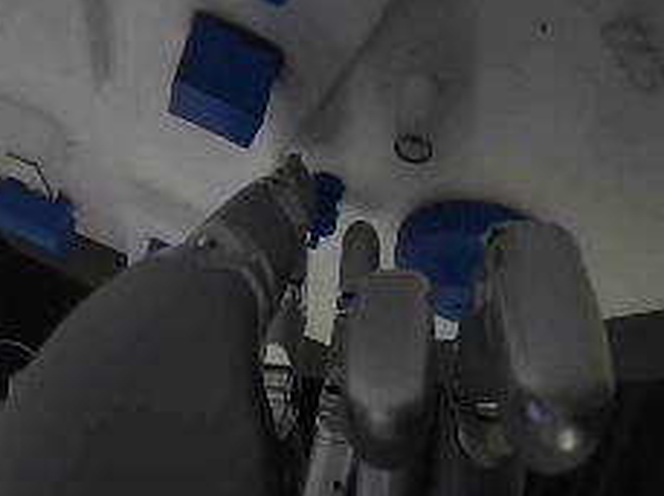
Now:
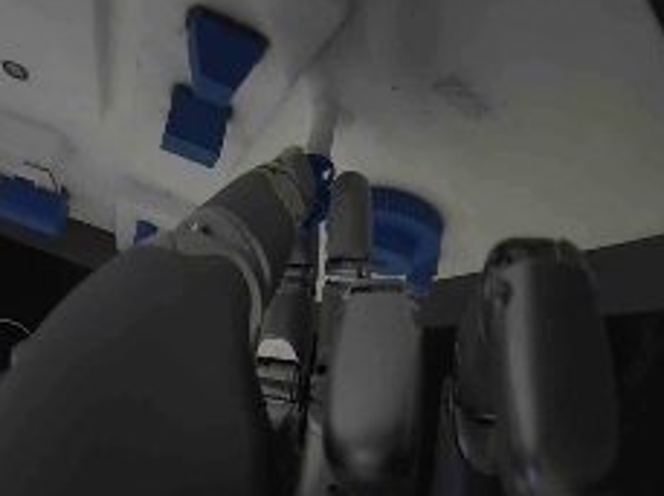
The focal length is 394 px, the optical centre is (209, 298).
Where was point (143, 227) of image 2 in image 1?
[154, 245]
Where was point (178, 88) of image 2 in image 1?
[199, 18]
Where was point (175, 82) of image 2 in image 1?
[194, 7]
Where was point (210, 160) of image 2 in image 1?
[246, 134]
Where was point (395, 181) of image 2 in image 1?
[506, 192]
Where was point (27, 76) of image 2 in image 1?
out of view
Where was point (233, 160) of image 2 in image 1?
[277, 151]
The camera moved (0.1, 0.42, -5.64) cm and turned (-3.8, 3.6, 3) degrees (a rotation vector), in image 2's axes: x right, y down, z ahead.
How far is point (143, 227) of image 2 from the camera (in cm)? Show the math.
In image 1: (154, 245)
Lens distortion: too large to triangulate
Estimated depth ≈ 27.3 cm
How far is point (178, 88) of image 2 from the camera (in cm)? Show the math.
In image 1: (199, 18)
Lens distortion: too large to triangulate
Estimated depth ≈ 13.4 cm
